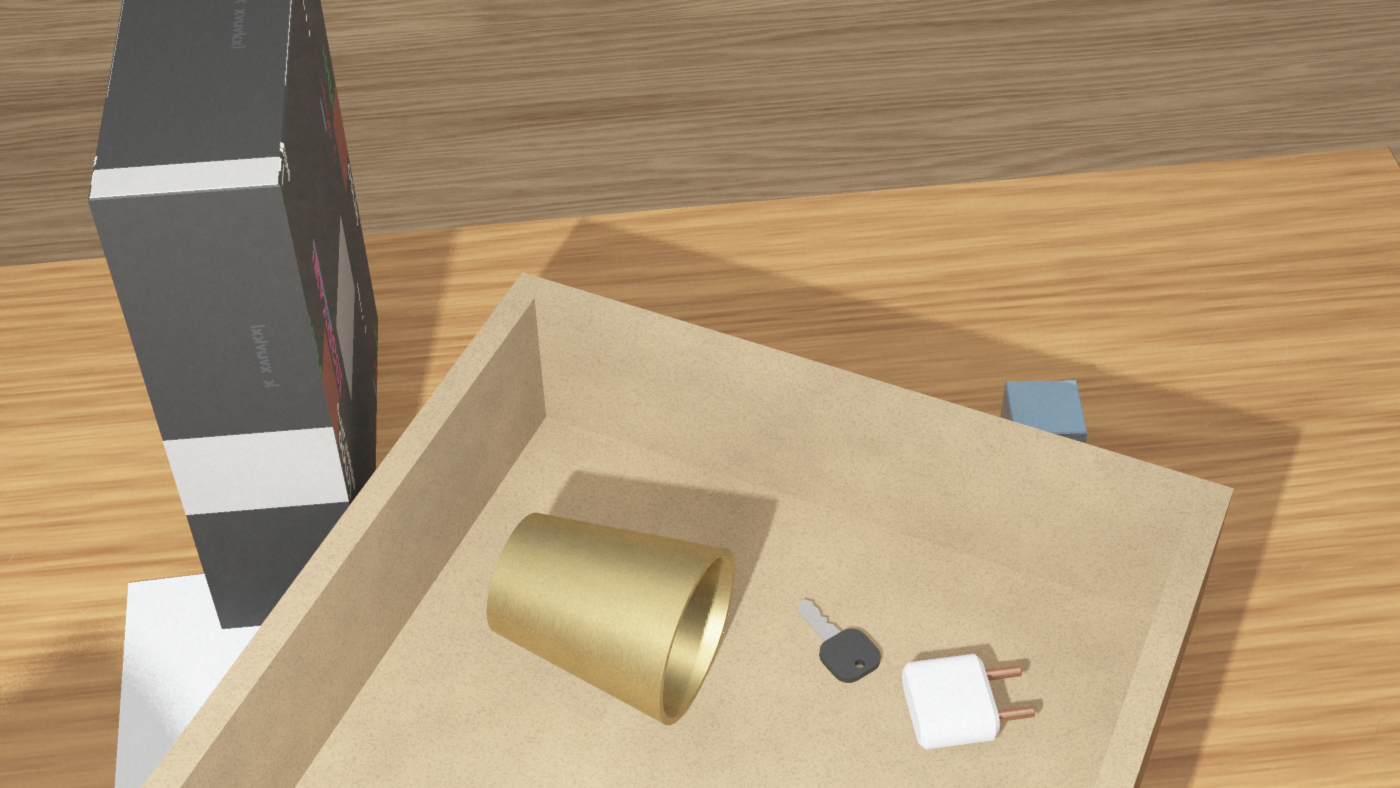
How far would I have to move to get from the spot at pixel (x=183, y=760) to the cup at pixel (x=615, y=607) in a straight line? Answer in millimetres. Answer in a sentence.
The direct distance between the spot at pixel (x=183, y=760) and the cup at pixel (x=615, y=607) works out to 159 millimeters.

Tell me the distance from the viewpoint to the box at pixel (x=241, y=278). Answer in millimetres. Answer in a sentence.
The box at pixel (x=241, y=278) lies at roughly 646 millimeters from the camera.

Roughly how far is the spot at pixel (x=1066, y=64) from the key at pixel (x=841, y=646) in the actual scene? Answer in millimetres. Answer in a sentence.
The spot at pixel (x=1066, y=64) and the key at pixel (x=841, y=646) sit about 1784 millimeters from each other.

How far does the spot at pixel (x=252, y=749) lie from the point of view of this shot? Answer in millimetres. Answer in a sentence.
From the viewpoint of this photo, the spot at pixel (x=252, y=749) is 687 millimeters away.

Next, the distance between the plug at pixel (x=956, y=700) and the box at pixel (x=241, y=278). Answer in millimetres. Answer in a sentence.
The vector from the plug at pixel (x=956, y=700) to the box at pixel (x=241, y=278) has a length of 305 millimeters.

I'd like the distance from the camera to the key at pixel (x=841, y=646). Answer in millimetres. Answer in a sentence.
The distance between the lens and the key at pixel (x=841, y=646) is 767 millimeters.

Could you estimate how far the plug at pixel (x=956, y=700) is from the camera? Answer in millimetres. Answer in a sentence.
From the viewpoint of this photo, the plug at pixel (x=956, y=700) is 733 millimeters away.

